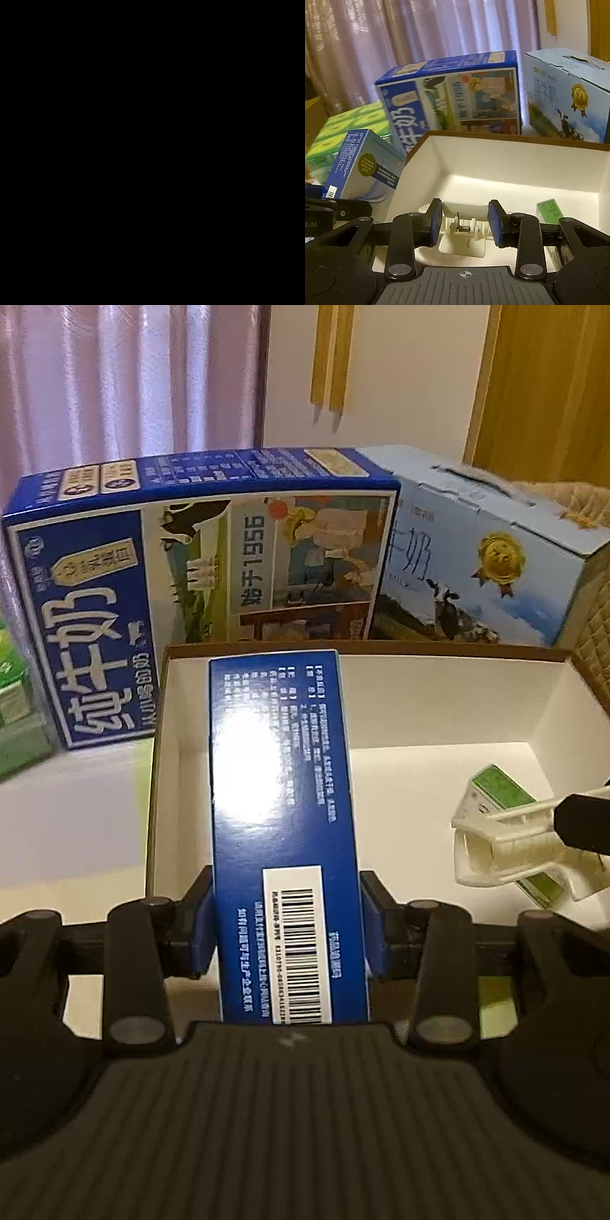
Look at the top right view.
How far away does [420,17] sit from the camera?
117.2cm

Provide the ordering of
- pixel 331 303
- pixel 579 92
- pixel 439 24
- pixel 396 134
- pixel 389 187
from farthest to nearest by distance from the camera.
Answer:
1. pixel 439 24
2. pixel 396 134
3. pixel 579 92
4. pixel 389 187
5. pixel 331 303

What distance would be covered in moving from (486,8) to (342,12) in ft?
3.225

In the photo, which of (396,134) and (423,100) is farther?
(396,134)

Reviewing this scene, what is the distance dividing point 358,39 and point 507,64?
1390 millimetres

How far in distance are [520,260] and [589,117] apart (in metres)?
0.353

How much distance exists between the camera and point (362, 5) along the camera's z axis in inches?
45.28

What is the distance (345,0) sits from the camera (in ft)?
3.698

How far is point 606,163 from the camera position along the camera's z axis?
0.320 meters

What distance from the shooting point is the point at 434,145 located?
0.457 m

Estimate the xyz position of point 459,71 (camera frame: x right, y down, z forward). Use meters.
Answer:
(0.003, -0.143, 0.376)

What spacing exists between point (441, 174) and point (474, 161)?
94 mm

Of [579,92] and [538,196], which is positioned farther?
[538,196]

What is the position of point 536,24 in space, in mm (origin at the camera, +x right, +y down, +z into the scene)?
(440, -728, 1062)

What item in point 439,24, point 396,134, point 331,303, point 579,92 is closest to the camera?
point 331,303

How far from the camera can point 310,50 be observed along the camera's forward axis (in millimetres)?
1409

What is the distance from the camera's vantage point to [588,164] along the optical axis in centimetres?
33.9

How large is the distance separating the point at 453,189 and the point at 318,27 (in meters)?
1.674

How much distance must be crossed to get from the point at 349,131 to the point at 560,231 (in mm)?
214

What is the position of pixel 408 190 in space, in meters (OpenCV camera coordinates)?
(-0.088, 0.069, 0.393)

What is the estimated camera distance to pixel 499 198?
0.423 m

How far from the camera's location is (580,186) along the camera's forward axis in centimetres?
37.6

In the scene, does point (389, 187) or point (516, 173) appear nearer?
point (389, 187)
